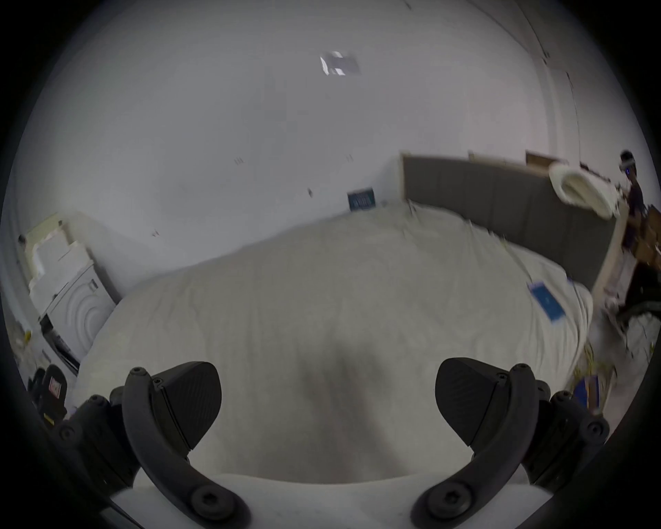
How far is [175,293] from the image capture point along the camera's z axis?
708 mm

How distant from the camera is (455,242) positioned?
2.020 ft

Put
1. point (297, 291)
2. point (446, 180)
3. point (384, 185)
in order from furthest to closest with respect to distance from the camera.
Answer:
point (384, 185) → point (446, 180) → point (297, 291)

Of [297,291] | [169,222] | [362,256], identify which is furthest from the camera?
[169,222]

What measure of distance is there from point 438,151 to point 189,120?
161.9 cm

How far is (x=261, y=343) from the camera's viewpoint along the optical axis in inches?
17.08

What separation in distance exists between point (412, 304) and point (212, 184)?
107.4cm

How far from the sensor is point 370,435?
0.774 feet

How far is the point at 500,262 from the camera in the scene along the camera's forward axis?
0.472 m

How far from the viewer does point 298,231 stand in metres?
1.000

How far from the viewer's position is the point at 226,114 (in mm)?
721

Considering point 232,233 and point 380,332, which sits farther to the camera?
point 232,233

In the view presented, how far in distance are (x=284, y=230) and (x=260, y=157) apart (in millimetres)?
442

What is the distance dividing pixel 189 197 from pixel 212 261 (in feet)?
1.274

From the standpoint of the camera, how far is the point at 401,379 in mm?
310

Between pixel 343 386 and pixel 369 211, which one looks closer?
pixel 343 386

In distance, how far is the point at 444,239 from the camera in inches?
25.74

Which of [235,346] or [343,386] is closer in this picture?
[343,386]

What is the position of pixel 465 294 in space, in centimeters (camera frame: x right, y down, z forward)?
(35.2, 7.8, 42.9)

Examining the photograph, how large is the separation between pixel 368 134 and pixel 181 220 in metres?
1.206

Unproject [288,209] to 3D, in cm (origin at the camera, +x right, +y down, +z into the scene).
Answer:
(-24.1, -31.6, 107.2)

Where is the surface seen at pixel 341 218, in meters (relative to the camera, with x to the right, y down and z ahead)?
(0.054, -0.251, 1.036)

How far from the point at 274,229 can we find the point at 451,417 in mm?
1141
